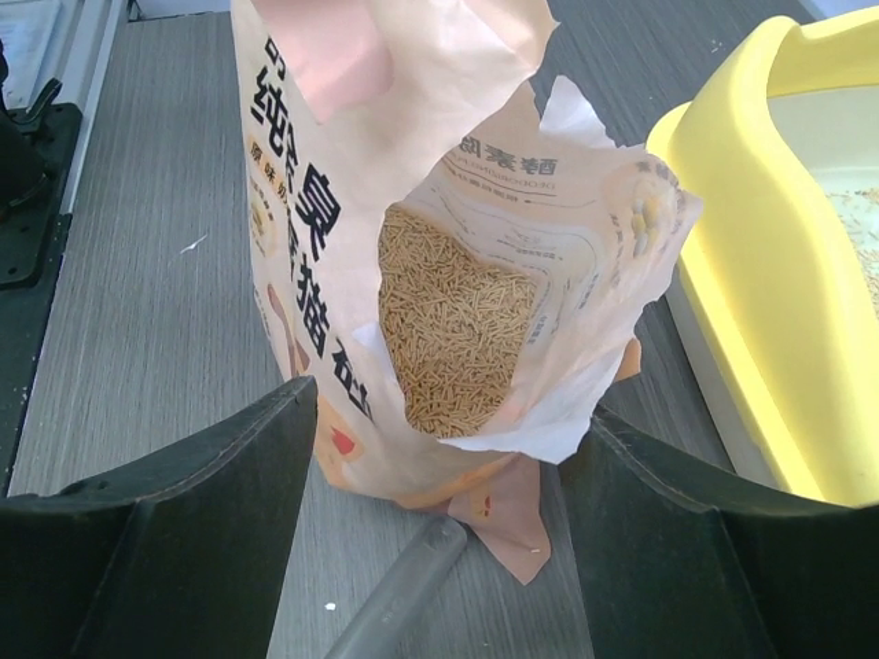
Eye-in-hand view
The z-distance from the camera to the litter box at <776, 140> is 25 centimeters.
The lateral correction needed for the bag at <382, 103> is to the left.
The side offset from the fingertips to the translucent scoop at <416, 575> works out to 1 centimeter to the left.
To be in line with the litter box at <776, 140>, the fingertips should slide 16 centimeters to the right.
